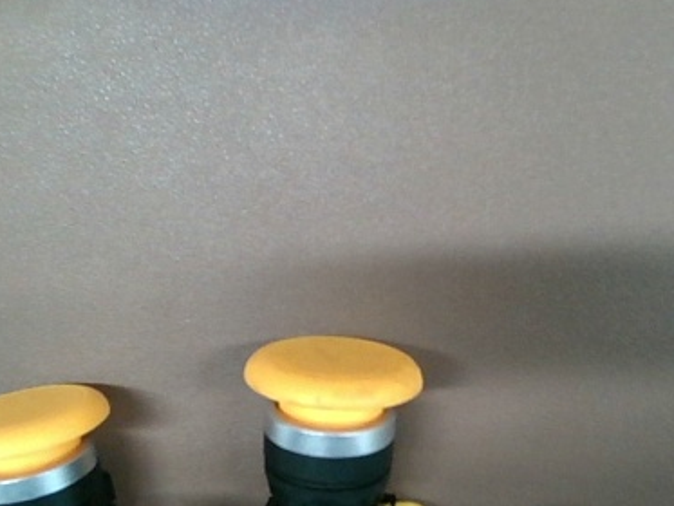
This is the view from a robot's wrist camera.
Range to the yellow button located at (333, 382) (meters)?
Estimated at 0.15m.
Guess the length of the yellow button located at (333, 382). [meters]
Best guess, 0.04m.
